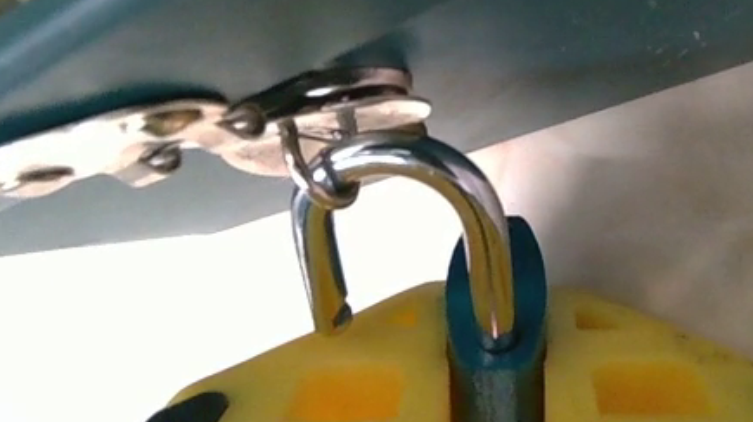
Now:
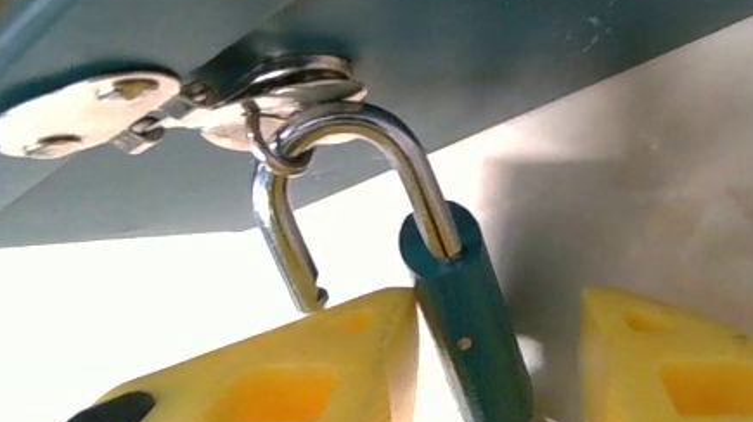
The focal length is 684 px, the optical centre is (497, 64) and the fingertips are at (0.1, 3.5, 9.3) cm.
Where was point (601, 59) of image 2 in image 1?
[699, 70]
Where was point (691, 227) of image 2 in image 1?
out of view
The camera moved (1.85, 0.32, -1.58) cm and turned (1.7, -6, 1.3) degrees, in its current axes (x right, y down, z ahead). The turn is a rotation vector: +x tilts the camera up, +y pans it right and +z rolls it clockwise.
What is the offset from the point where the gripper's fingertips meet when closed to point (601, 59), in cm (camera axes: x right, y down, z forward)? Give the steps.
In image 1: (699, 70)
Lens distortion: small
Corrected for the turn = (699, 70) rotated by (-1.7, 6, -1.3) degrees = (780, 85)
Disparity in x = 780 - 601 = 179 px
Pixels from centre = 780 - 497 = 283 px
Depth = (focal length * move right - pixels from centre * move ahead) / disparity = (684 * 1.85 - 283 * (-1.58)) / 179 = (1265.4 - (-447.14)) / 179 = 1712.54 / 179 = 9.6 cm
Right of the camera = (x - centre x) * depth / focal length = (601 - 497) * 9.6 / 684 = 1.5 cm
Down from the camera = (y - centre y) * depth / focal length = (59 - 64) * 9.6 / 684 = -0.1 cm
Offset = (right, down, depth) - fingertips = (1.5, -0.1, 9.6) - (0.1, 3.5, 9.3) = (1.4, -3.6, 0.3) cm
Would closing now pinch that exact spot? no
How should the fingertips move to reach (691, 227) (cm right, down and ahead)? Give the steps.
In image 1: out of view, so can't triangulate
Depth by eye ~ 9.2 cm
Right of the camera = (x - centre x) * depth / focal length = (691 - 497) * 9.2 / 684 = 2.6 cm
Down from the camera = (y - centre y) * depth / focal length = (227 - 64) * 9.2 / 684 = 2.2 cm
Offset = (right, down, depth) - fingertips = (2.6, 2.2, 9.2) - (0.1, 3.5, 9.3) = (2.5, -1.3, -0.1) cm
Would closing now pinch that exact spot? maybe
